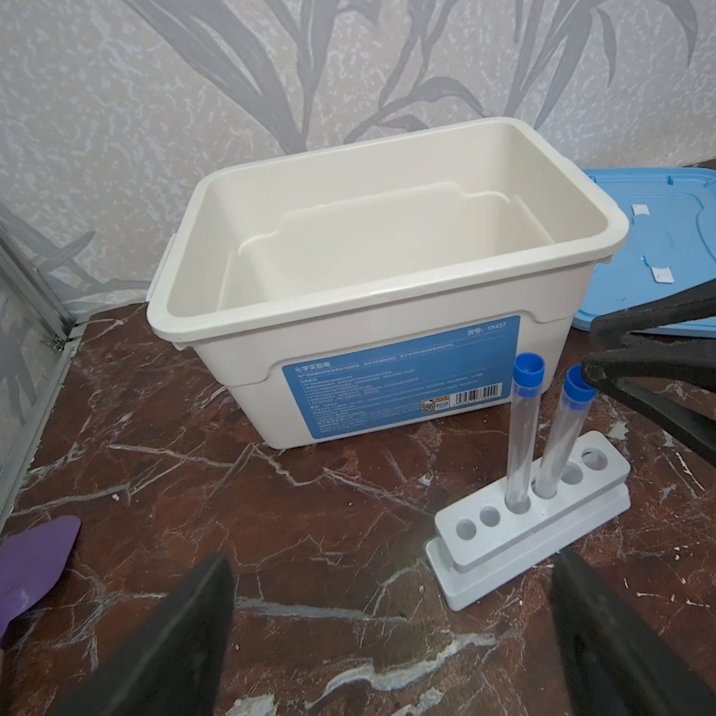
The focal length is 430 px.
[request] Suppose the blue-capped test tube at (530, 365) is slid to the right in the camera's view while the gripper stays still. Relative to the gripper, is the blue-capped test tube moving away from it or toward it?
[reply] Away from it
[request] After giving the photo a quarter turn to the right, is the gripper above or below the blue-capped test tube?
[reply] Above
